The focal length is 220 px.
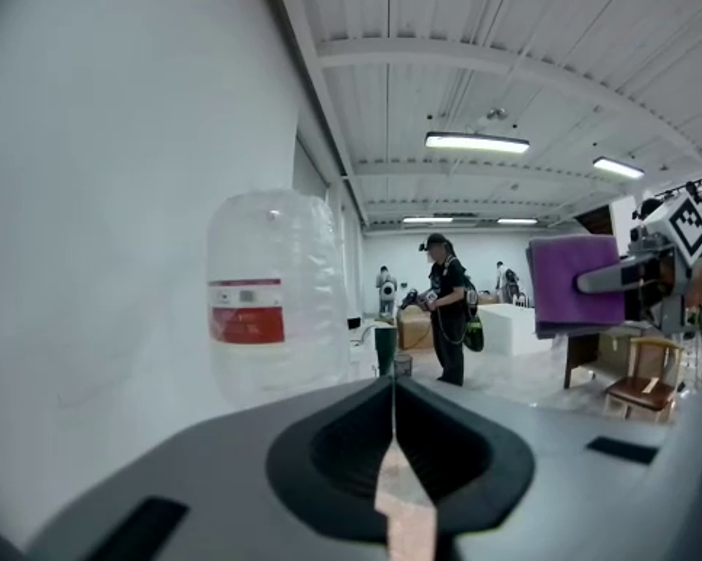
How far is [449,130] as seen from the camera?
1.999m

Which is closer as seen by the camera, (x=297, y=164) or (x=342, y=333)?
(x=342, y=333)

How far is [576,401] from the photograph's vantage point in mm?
1118

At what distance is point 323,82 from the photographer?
1.329 meters

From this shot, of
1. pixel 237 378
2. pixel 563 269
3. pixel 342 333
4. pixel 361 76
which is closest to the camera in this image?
pixel 563 269

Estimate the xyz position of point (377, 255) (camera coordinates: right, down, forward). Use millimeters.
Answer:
(505, -501, 4265)

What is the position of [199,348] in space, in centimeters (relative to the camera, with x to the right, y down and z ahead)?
(-49.2, 21.8, 65.1)

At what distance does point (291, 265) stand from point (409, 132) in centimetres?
257.0

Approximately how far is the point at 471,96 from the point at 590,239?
2.255 m

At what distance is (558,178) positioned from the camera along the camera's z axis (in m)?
2.332

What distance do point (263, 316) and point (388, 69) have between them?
207.3cm

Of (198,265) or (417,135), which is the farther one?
(417,135)

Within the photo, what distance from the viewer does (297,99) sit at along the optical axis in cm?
135.7

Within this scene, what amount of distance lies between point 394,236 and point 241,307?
13.455ft

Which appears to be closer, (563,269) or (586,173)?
(563,269)

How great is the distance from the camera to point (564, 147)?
1.744 meters

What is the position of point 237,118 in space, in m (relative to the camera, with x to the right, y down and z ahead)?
(-0.519, -0.682, 0.786)

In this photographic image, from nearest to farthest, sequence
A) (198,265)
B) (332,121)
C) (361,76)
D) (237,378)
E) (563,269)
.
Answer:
(563,269) → (237,378) → (198,265) → (361,76) → (332,121)

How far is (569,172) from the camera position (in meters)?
2.242

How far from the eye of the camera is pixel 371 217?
4.124 m

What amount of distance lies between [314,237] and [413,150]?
2801 millimetres

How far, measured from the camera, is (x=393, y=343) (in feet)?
7.582

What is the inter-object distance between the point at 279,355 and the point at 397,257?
13.193 ft
